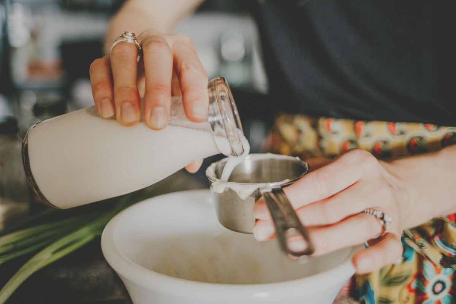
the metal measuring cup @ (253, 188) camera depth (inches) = 10
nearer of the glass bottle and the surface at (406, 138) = glass bottle
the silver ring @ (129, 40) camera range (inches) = 11
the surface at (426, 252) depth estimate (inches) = 12
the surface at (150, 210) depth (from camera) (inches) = 12
